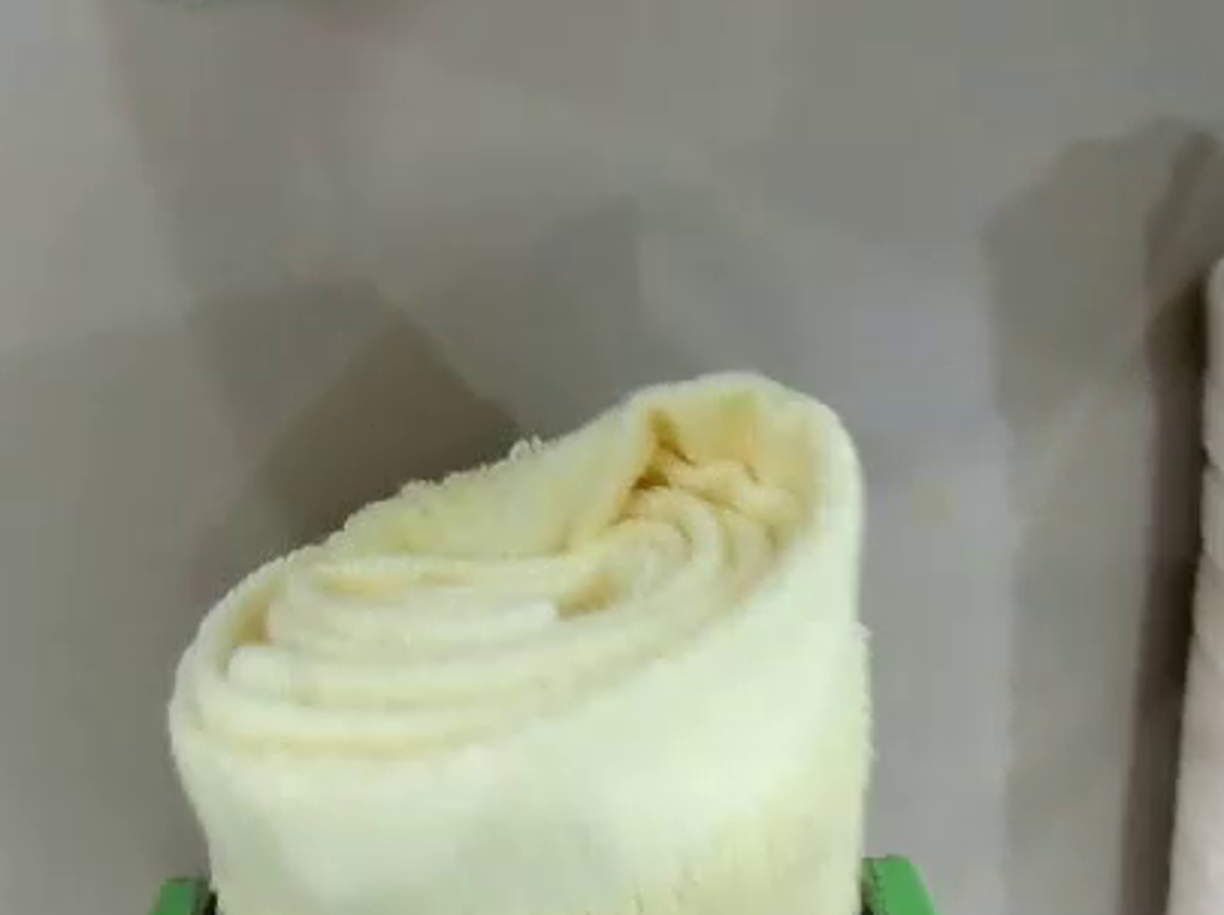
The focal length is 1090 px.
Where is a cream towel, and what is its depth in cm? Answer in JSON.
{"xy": [518, 747], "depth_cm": 9.2}
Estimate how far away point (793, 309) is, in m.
0.162
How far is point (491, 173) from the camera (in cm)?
14.1
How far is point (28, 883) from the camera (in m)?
0.150
